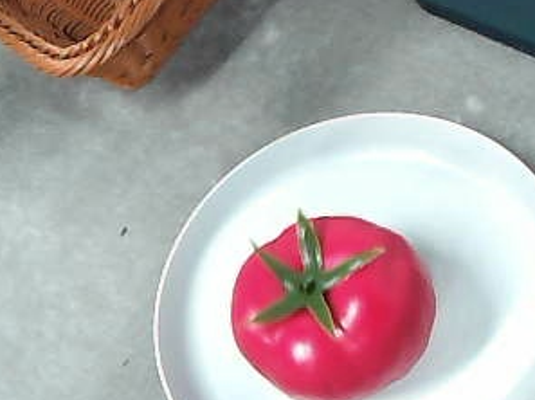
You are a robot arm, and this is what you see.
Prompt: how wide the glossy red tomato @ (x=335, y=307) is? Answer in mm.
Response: 76

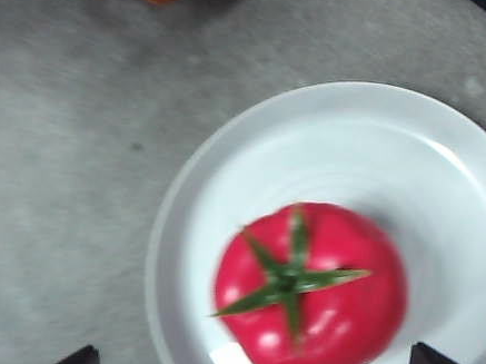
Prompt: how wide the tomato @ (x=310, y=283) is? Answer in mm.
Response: 73

